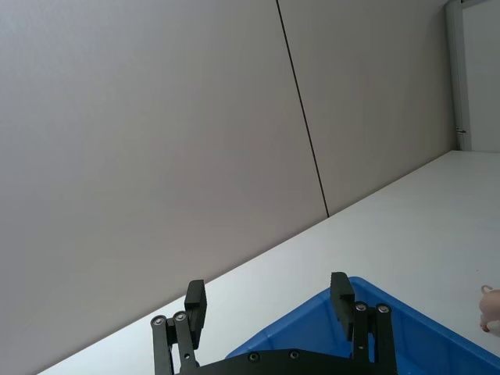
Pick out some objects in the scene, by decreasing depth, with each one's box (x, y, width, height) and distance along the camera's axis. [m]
white board: [462, 0, 38, 152], 0.653 m
blue plastic bin: [227, 277, 273, 98], 0.278 m

